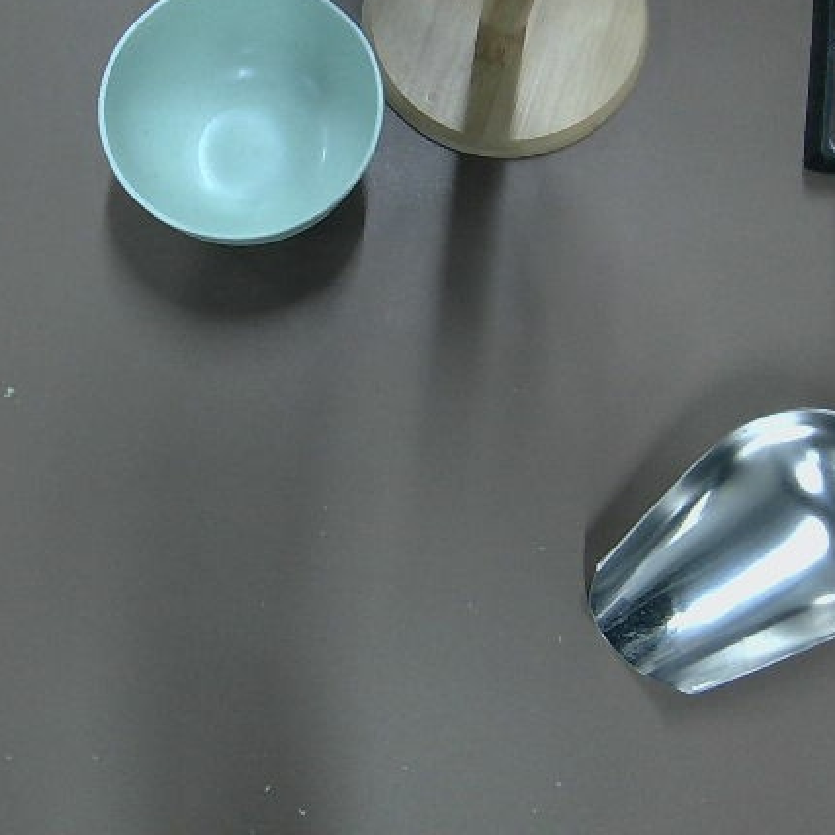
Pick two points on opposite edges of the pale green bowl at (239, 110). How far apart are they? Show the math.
Actual size ~ 13.4 cm
Edges: (98, 110), (384, 110)
Size in pixels = 384 - 98 = 286 px
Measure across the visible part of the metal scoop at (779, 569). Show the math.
Actual size ~ 9.9 cm
Edges: (723, 437), (813, 647)
Size in pixels = sqrt((813 - 723)**2 + (647 - 437)**2) = 228 px
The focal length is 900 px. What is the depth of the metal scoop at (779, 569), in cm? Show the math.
Depth = focal length * actual size / size in pixels = 900 * 9.9 / 228 = 39.1 cm
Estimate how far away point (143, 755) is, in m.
0.423
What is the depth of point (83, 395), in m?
0.458
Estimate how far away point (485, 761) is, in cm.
41.6
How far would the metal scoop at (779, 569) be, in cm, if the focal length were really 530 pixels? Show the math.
Depth = focal length * actual size / size in pixels = 530 * 9.9 / 228 = 23.0 cm
